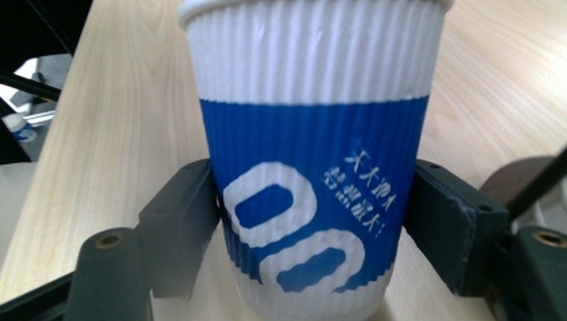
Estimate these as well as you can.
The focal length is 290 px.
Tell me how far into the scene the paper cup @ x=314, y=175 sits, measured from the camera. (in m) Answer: Approximately 0.06 m
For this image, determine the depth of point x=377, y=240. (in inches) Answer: Approximately 3 in
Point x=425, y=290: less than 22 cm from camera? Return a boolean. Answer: True
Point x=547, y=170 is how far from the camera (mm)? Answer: Approximately 97 mm
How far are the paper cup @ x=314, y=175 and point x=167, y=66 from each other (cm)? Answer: Approximately 22 cm
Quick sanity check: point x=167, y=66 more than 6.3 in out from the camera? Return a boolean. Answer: True
